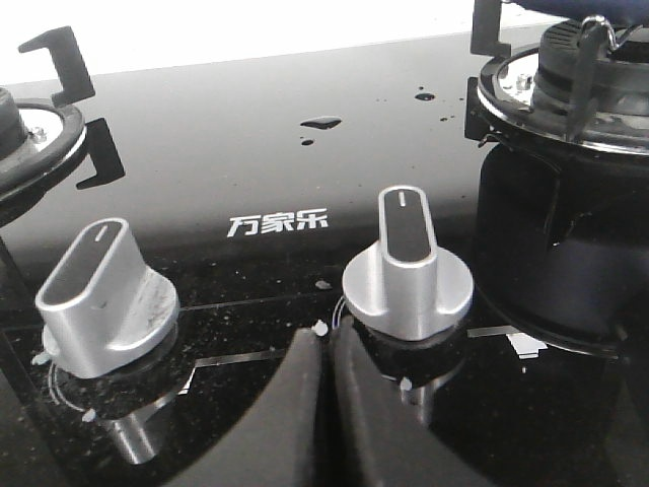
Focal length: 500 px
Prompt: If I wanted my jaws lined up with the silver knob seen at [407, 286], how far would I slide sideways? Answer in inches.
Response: Right: 0.9 inches.

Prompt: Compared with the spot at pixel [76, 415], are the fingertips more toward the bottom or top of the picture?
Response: Top.

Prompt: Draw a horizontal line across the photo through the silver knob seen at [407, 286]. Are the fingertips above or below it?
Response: Below.

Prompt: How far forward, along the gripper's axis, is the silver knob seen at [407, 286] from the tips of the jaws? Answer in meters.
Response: 0.026 meters.

